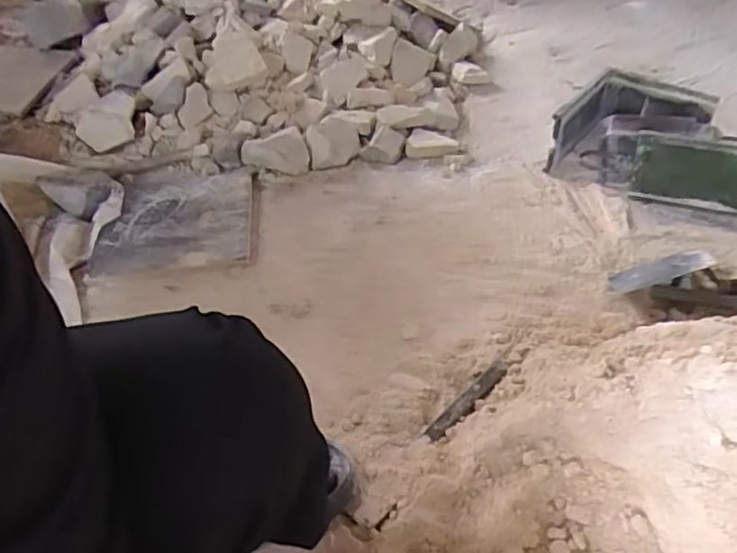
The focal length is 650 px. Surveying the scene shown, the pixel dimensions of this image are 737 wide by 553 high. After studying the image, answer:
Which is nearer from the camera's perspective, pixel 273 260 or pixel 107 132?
pixel 273 260

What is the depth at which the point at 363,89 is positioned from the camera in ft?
4.065

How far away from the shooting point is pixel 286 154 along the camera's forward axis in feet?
3.641

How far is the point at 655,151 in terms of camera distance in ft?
3.364

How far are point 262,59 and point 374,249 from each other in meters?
0.455

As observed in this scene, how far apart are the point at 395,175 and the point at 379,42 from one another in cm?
32.5

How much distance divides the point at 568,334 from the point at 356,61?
2.370 feet

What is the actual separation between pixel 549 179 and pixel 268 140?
19.29 inches

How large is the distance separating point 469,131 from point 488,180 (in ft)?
0.512

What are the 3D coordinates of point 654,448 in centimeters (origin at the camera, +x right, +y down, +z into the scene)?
(29.1, 17.5, 66.1)

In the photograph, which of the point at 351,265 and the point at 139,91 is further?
the point at 139,91

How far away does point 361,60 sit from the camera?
4.199 feet

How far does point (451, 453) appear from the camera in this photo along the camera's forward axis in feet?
2.361

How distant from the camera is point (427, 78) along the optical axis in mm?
1280

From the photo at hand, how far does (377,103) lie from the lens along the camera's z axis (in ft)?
4.010

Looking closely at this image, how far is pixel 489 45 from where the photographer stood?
1.460 metres

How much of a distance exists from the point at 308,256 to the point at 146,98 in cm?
48.2

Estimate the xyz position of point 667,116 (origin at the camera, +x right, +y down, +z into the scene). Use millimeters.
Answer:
(509, -272, 1106)

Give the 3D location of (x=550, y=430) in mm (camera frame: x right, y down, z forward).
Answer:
(200, 168, 711)

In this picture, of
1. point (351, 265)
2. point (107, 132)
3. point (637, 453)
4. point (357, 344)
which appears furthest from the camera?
point (107, 132)

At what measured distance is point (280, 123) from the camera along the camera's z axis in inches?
46.74

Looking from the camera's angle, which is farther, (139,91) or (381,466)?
(139,91)

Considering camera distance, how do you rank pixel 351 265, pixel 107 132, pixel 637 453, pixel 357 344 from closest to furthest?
pixel 637 453, pixel 357 344, pixel 351 265, pixel 107 132
